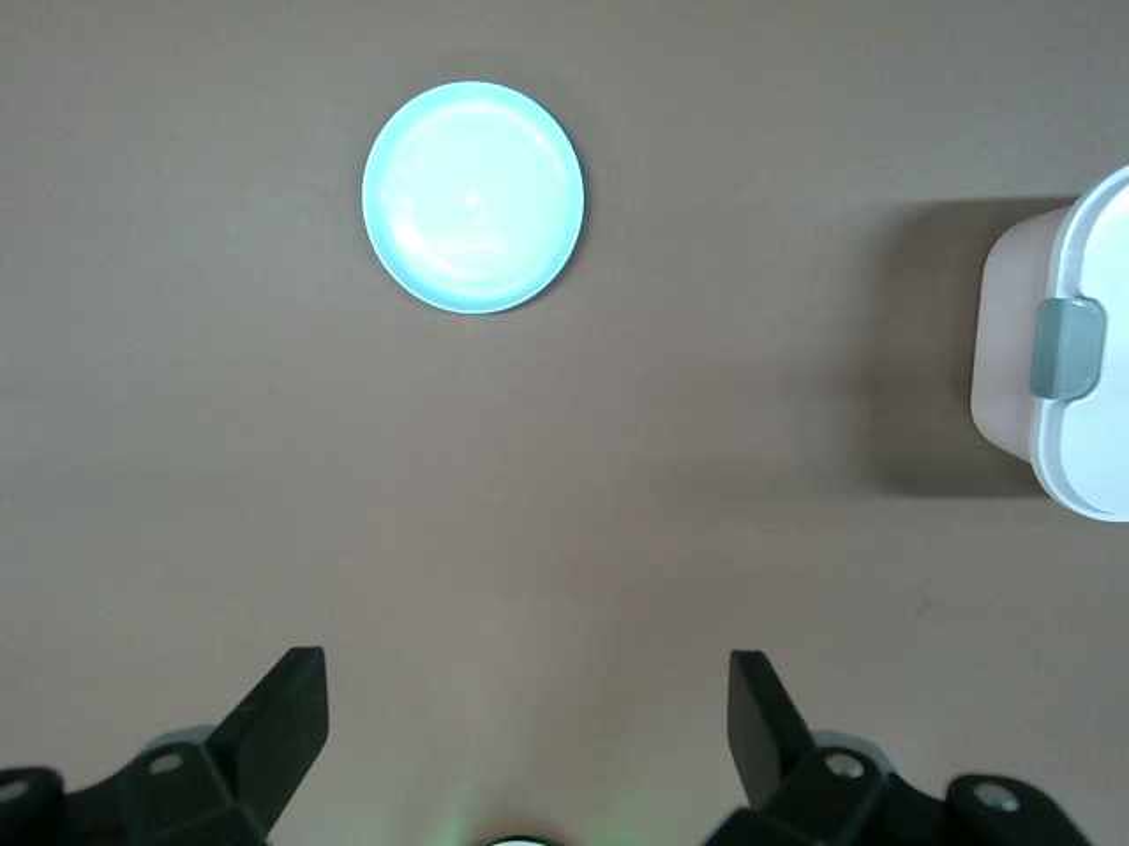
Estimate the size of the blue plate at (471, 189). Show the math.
Real size ≈ 18.6 cm
Edge pixels: (472, 81), (472, 312)
Size in pixels = 312 - 81 = 231 px
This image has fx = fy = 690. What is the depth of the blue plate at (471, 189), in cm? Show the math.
Depth = focal length · real size / size in pixels = 690 · 18.6 / 231 = 55.6 cm
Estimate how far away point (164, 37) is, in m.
0.567
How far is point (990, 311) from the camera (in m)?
0.551
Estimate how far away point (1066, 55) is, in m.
0.544
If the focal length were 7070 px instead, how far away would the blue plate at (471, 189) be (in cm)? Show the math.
Depth = focal length · real size / size in pixels = 7070 · 18.6 / 231 = 569.3 cm
